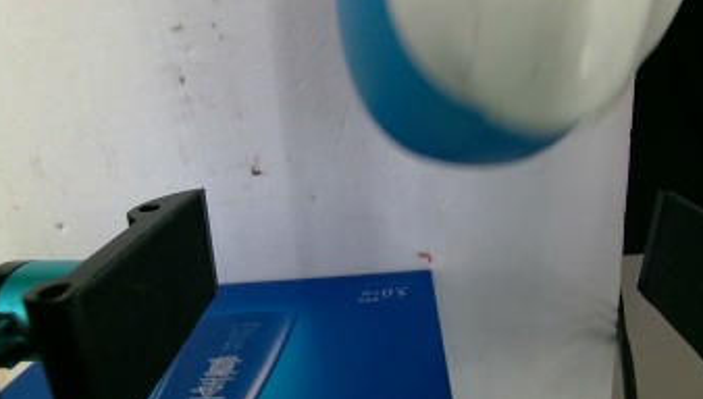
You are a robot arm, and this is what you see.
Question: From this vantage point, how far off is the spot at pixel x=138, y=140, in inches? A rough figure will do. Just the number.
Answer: 13

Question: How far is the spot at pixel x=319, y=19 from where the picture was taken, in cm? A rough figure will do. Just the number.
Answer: 28

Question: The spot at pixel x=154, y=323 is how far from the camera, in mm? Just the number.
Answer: 81

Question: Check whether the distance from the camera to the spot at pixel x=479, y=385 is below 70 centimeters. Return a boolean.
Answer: True

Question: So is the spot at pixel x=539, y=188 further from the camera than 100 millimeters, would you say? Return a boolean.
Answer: True

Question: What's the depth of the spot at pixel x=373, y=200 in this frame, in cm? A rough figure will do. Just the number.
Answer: 32

